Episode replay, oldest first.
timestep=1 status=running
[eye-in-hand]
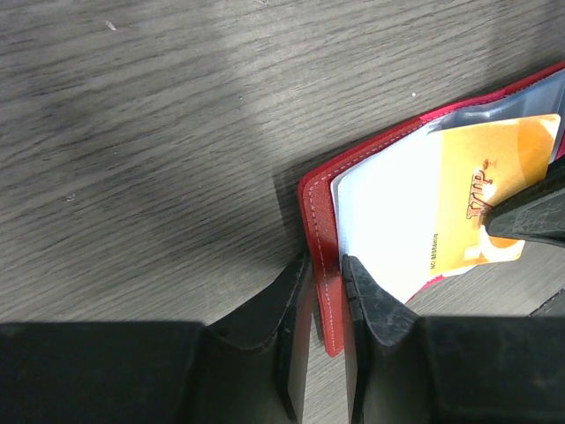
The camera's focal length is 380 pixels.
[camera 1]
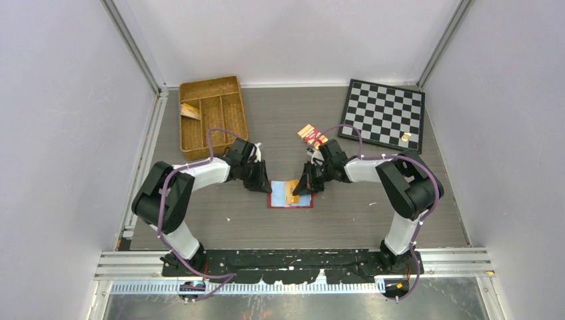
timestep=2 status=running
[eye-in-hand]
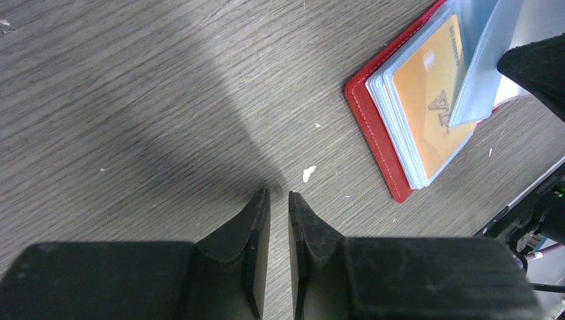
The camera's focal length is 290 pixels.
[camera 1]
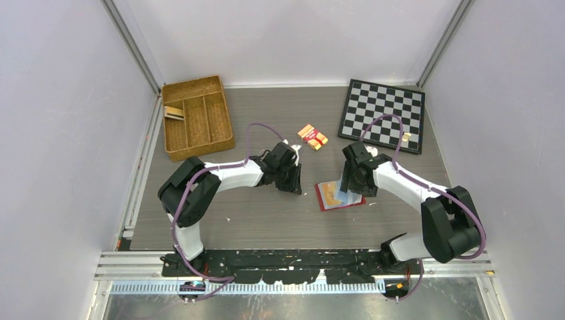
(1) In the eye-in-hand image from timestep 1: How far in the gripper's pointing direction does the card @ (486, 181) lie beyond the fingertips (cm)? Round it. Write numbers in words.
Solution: four centimetres
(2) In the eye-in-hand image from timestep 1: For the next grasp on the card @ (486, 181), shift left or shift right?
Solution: right
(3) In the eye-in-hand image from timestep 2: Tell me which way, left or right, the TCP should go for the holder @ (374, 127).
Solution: right
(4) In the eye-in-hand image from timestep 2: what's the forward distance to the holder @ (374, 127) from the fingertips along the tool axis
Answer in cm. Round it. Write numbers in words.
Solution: three centimetres
